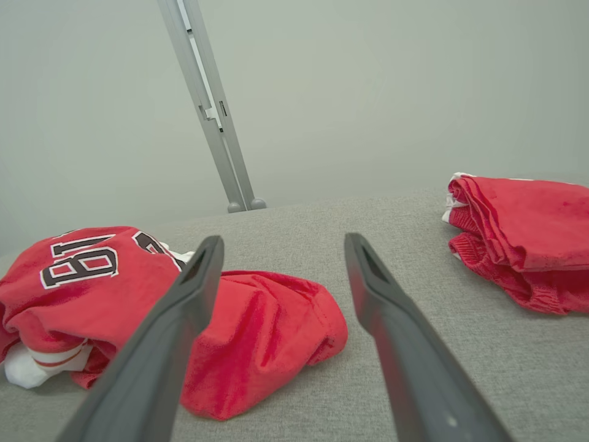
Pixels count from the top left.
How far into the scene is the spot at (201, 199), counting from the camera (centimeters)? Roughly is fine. 84 centimetres
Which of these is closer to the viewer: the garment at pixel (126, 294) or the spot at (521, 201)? the garment at pixel (126, 294)
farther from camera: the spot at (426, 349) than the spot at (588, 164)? no
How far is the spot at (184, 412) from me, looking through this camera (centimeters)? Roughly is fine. 21 centimetres
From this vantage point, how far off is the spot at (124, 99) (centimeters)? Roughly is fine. 71 centimetres
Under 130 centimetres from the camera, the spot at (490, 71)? yes
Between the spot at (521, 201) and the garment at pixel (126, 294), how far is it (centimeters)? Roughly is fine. 34 centimetres
